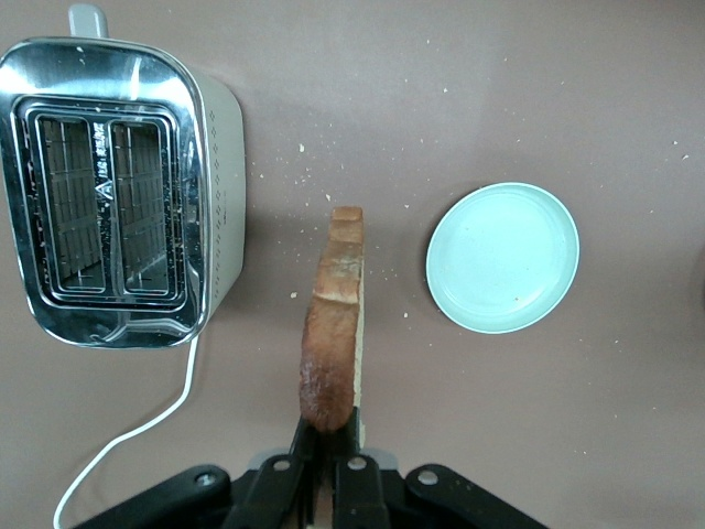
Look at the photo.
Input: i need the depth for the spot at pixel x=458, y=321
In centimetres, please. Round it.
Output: About 56 cm
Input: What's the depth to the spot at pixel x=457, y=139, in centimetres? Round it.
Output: About 51 cm
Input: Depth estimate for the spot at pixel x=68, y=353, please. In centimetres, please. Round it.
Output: About 56 cm
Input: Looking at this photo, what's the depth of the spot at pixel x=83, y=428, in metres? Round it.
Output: About 0.59 m
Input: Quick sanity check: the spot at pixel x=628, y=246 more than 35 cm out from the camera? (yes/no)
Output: Yes
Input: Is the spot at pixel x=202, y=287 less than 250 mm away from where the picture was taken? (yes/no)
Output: No
